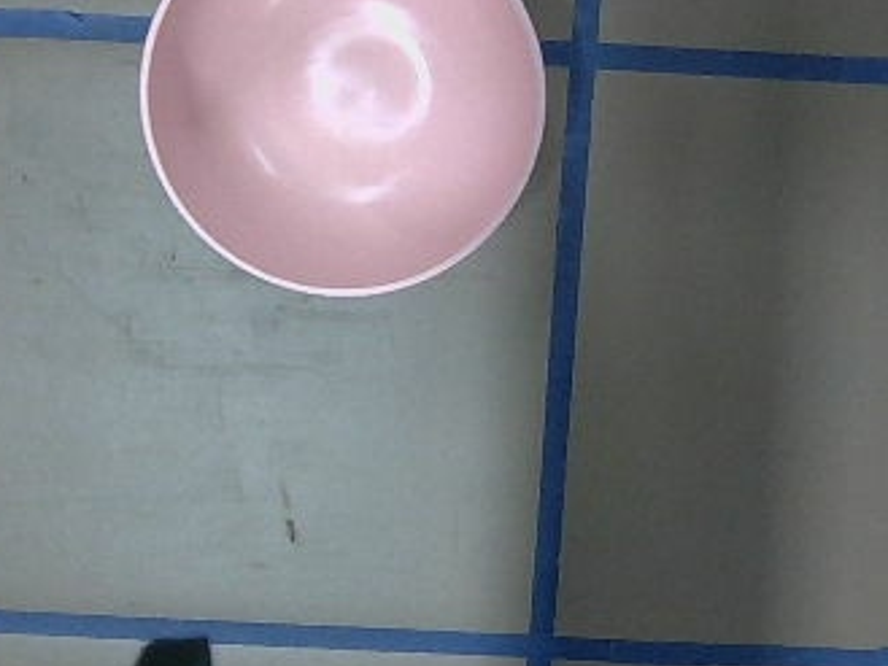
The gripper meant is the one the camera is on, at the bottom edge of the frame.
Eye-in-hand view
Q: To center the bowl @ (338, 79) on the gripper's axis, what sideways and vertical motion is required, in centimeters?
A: Left: 6.8 cm, then up: 7.4 cm.
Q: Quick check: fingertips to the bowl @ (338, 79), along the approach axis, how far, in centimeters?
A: Roughly 31.1 cm.
